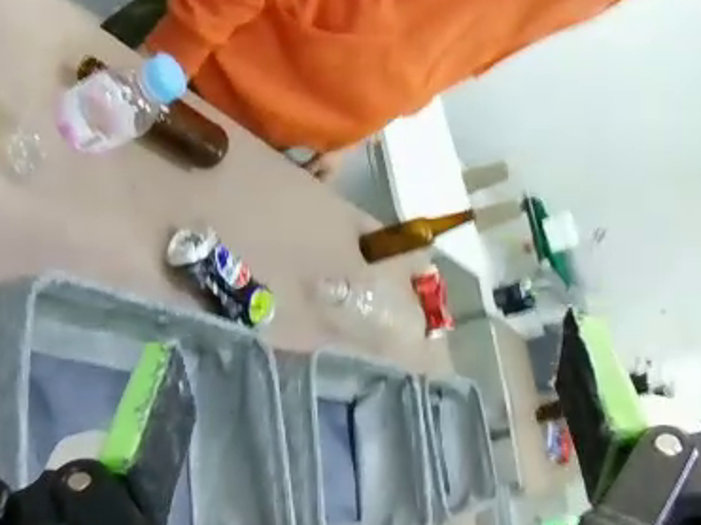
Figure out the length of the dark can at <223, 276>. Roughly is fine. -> About 135 mm.
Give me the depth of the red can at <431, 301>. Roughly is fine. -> About 1241 mm.
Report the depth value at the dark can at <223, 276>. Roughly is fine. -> About 670 mm.
